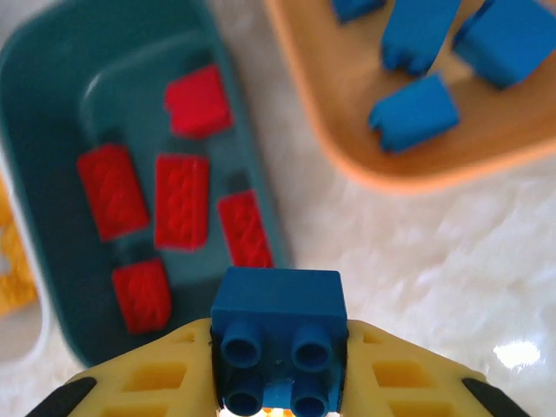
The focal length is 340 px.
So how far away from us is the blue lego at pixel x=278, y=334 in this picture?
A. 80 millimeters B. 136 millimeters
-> A. 80 millimeters
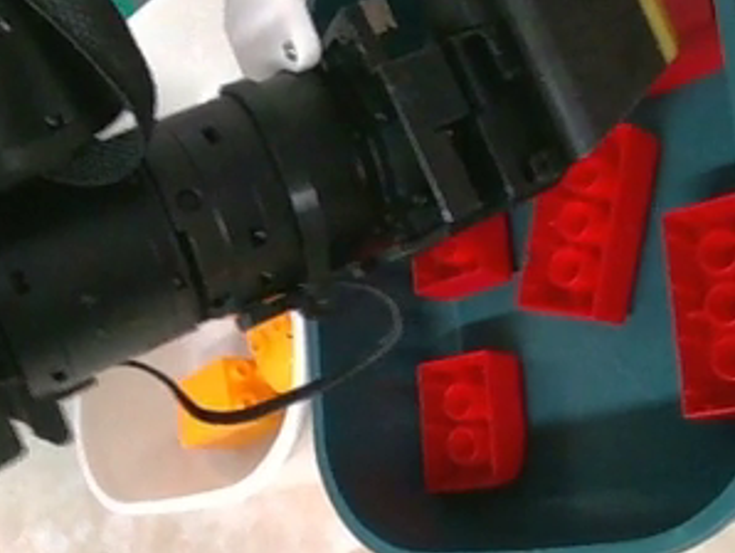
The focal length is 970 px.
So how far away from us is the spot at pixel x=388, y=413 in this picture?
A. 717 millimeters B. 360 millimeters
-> B. 360 millimeters
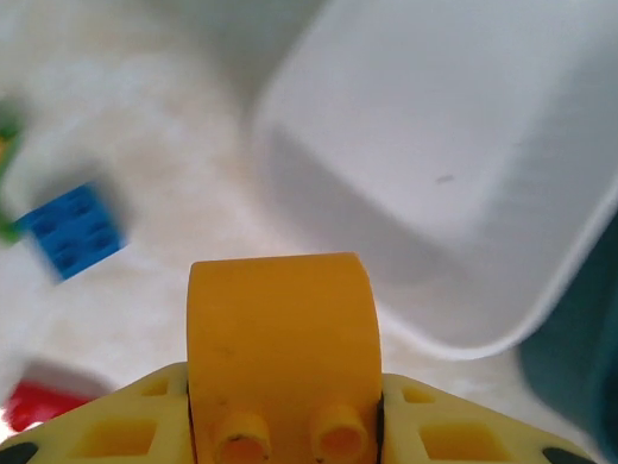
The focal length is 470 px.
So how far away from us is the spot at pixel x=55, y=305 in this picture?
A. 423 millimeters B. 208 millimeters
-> B. 208 millimeters
